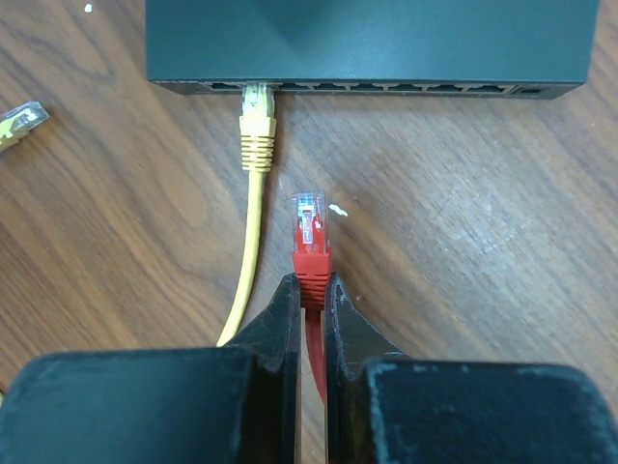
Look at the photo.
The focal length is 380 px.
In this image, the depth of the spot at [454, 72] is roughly 12.9 cm.
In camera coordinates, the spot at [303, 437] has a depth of 18.6 cm.
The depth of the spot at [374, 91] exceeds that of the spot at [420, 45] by 2.1 cm.
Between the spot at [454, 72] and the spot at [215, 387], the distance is 13.1 cm.
